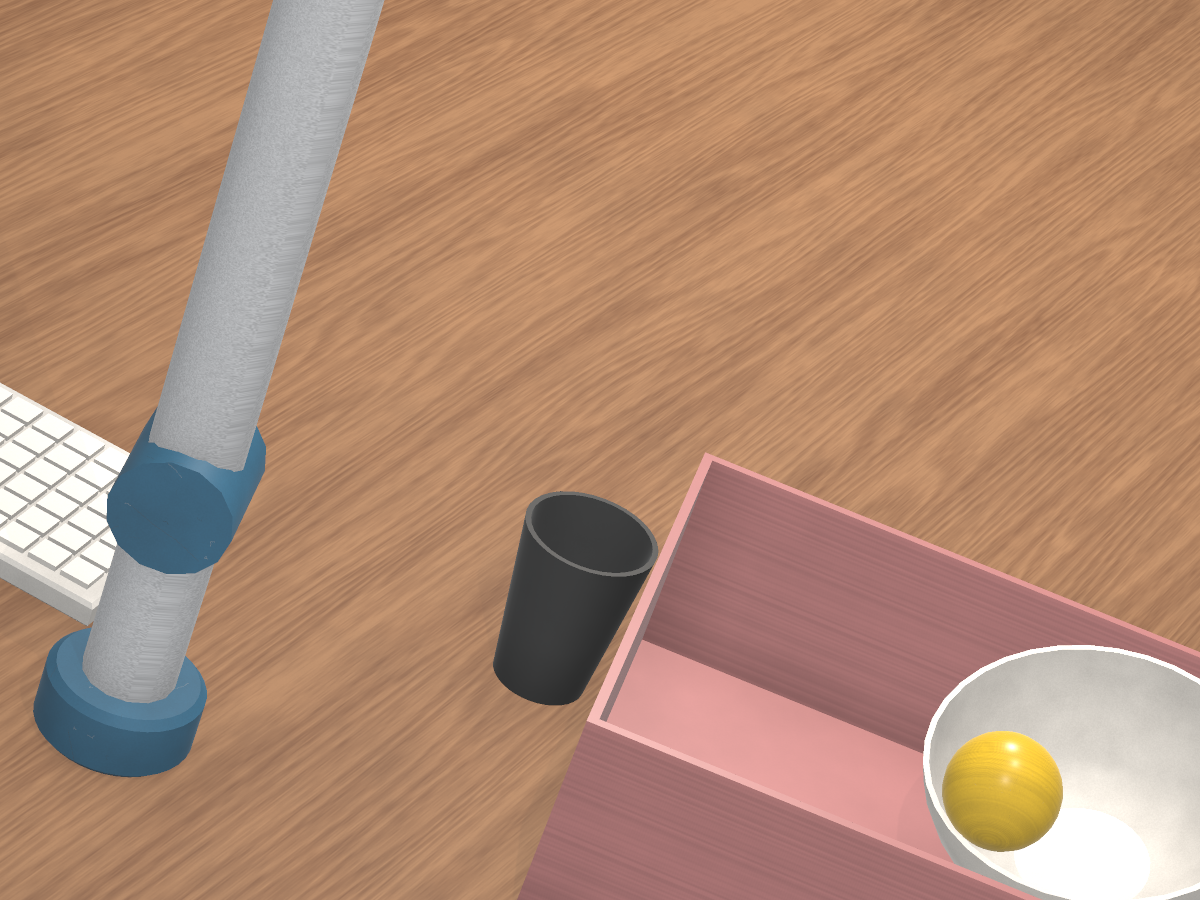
The point at (x=890, y=842) and the ball near (x=1002, y=791) sit about 0.08 meters from each other.
The point at (x=818, y=589) lies at a distance from the cup near (x=569, y=593) of about 0.15 meters.
Relative to the camera, the cup near (x=569, y=593) sits at a depth of 1.96 meters.
The z-distance from the camera to the point at (x=737, y=812) is 1.80 meters.
The camera sees the point at (x=781, y=606) at a depth of 2.05 meters.
